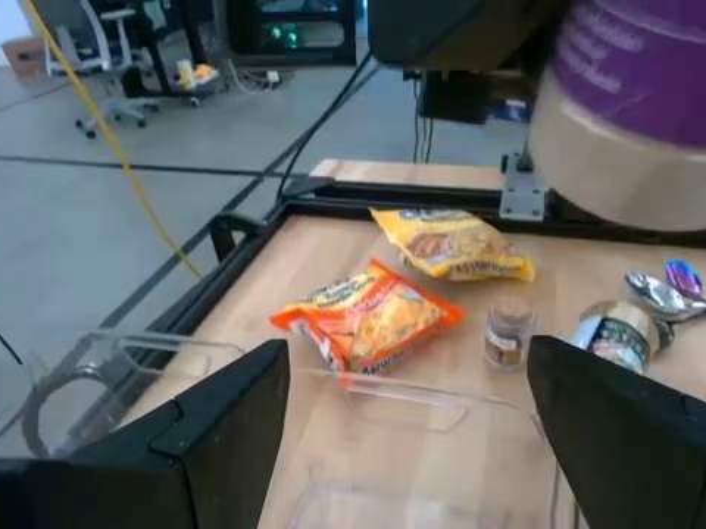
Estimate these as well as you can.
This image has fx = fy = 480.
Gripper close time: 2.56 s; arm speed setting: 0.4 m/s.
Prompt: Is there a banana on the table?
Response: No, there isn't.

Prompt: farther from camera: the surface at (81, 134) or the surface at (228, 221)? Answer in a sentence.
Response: The surface at (81, 134) is further away.

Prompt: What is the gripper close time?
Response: The gripper close time is 2.56 s.

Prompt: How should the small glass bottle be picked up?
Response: Gently, by its sides.

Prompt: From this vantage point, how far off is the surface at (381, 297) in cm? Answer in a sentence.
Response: I'd estimate 43.6 cm.

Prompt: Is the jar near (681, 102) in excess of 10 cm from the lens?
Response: nope

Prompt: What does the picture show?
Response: A robot gripper's view of a wooden table with two shiny snack-style packets, a small glass bottle, a clear plastic container and other small items, with an office chair in the background.

